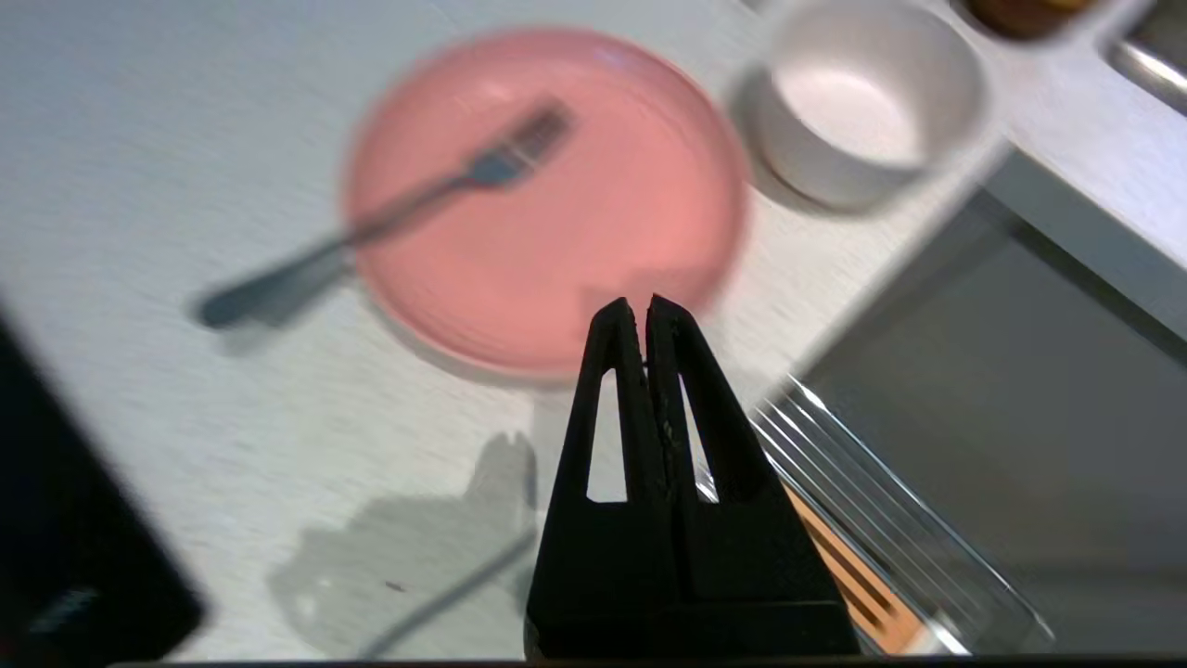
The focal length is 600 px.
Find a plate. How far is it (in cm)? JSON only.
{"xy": [548, 199], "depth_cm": 31.1}
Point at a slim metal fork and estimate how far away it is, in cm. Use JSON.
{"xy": [389, 217], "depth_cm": 30.3}
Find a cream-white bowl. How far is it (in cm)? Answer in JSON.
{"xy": [868, 102], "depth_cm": 33.4}
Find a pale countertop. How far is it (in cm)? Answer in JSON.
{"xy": [185, 111], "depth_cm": 33.2}
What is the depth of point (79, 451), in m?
0.269
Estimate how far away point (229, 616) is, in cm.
25.0
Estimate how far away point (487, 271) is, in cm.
29.7
